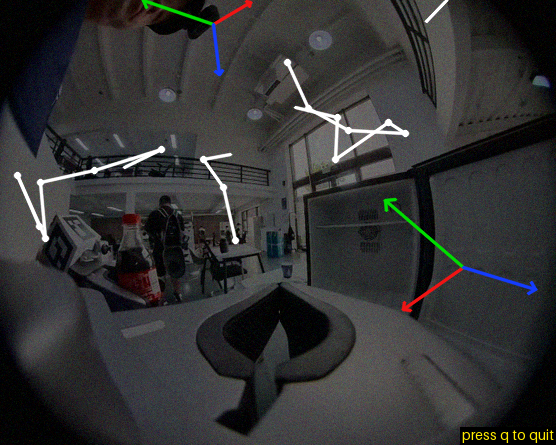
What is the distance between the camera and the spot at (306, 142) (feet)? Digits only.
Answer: 14.6
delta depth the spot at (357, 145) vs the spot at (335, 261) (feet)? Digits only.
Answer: 7.9
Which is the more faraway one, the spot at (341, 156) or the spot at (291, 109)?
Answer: spot at (291, 109)
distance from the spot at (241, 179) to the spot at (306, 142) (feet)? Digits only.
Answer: 9.4
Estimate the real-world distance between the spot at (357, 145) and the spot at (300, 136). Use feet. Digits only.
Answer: 7.7
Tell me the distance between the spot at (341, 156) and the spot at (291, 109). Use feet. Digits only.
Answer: 8.7
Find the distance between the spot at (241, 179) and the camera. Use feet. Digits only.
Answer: 16.4
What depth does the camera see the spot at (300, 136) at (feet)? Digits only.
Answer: 15.0
